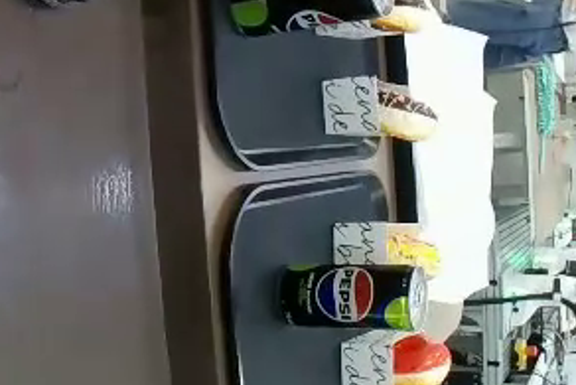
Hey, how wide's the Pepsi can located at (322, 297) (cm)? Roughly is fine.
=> approximately 5 cm
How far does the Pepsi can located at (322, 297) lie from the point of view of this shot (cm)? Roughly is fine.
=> approximately 56 cm
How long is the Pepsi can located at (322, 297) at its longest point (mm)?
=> approximately 117 mm
